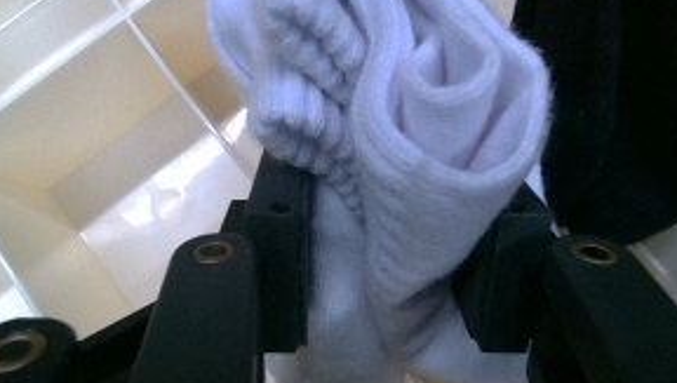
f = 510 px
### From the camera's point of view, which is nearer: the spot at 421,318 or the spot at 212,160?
The spot at 421,318

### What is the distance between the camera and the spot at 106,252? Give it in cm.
16.2cm

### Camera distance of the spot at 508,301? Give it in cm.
8.3cm

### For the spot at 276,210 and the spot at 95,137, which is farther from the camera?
The spot at 95,137

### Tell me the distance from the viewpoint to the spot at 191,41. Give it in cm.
15.1cm

